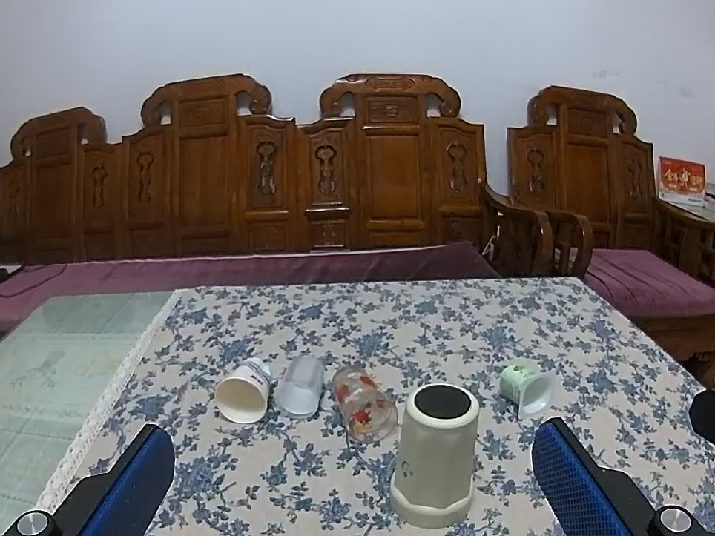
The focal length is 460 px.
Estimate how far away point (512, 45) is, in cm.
151.9
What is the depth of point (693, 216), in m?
1.398
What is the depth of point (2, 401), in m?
0.597
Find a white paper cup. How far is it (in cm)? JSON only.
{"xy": [242, 395], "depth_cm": 58.4}
